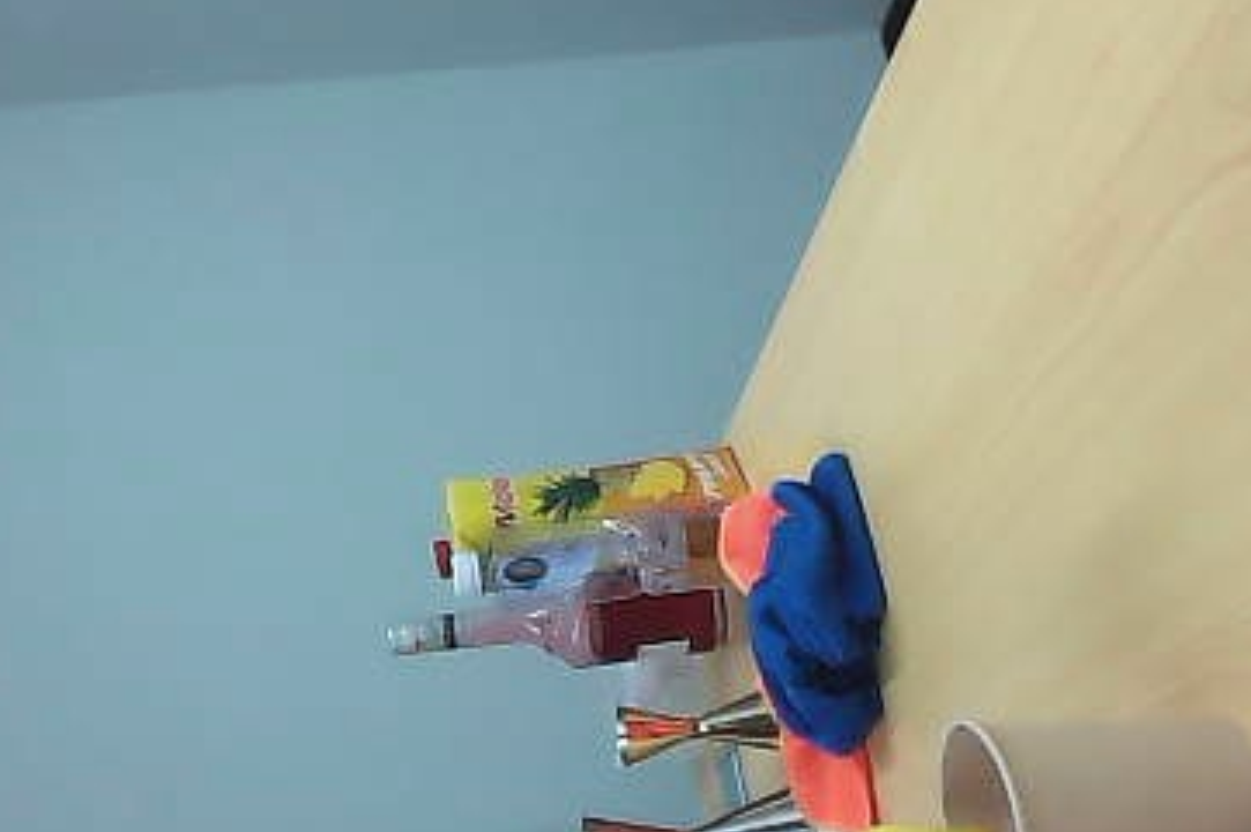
**Question:** I'd like to know the width of the blue cloth. Give it in m. Reply in plain English.
**Answer:** Probably around 0.083 m.

**Question:** Please, the length of the blue cloth in m? Reply in plain English.
**Answer:** About 0.167 m, I think.

